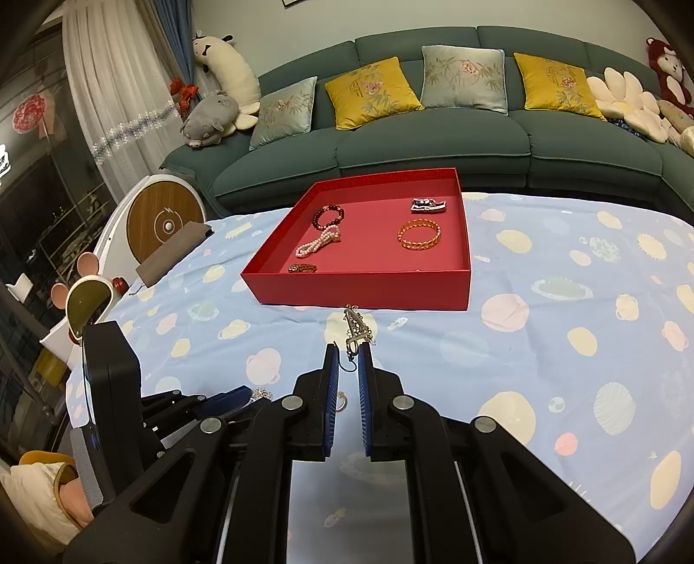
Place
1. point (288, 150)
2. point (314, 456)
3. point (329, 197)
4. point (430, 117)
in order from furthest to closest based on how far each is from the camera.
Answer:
point (288, 150) → point (430, 117) → point (329, 197) → point (314, 456)

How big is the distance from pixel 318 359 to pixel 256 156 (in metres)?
1.19

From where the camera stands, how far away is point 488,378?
0.577ft

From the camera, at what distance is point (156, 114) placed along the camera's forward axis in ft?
3.59

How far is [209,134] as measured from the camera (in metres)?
1.09

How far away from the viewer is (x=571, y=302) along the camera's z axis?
192 mm

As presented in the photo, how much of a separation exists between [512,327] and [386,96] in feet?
3.92

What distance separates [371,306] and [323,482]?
16.6 centimetres

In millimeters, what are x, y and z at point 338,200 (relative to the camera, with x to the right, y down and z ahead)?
(-15, -141, 451)

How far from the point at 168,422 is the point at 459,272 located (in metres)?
0.26

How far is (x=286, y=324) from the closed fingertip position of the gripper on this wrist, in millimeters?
165

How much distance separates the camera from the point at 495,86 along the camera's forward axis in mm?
802

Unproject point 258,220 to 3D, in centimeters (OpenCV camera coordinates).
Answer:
(-18.2, -12.6, 51.7)

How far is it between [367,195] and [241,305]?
0.27 m

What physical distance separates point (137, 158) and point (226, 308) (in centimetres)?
154.5

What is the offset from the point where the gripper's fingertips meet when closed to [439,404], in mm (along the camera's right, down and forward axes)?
(67, 54, 45)

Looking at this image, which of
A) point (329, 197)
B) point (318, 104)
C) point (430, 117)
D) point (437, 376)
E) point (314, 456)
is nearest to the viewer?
point (314, 456)

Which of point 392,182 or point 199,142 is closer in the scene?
point 392,182

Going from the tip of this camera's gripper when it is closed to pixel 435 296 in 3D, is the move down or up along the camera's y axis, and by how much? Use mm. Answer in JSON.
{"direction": "up", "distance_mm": 23}

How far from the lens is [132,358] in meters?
0.09

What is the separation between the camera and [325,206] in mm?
455

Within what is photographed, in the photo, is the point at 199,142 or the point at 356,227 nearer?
the point at 356,227

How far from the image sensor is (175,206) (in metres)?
1.05

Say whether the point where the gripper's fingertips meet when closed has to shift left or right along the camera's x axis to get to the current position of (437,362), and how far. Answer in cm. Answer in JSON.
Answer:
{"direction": "right", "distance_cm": 7.1}

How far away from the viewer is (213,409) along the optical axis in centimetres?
18.3

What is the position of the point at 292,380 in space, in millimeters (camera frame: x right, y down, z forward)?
(-49, 89, 226)

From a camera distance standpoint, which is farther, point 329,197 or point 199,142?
point 199,142
